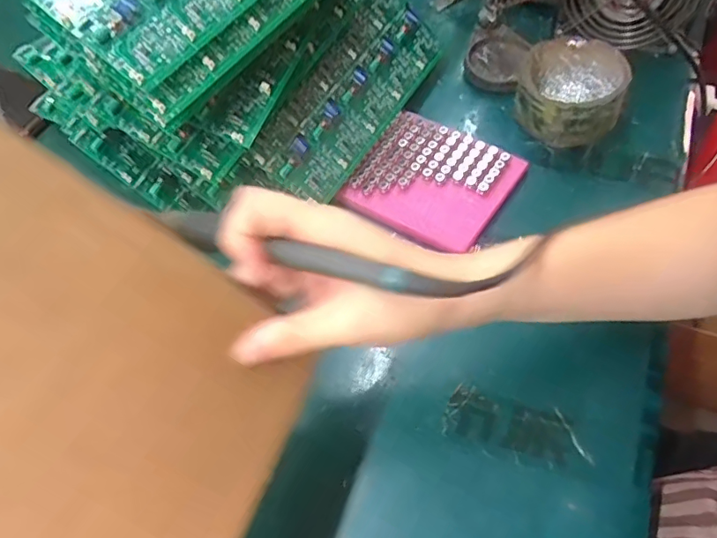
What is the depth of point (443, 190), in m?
0.426
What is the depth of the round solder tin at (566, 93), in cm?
44.9
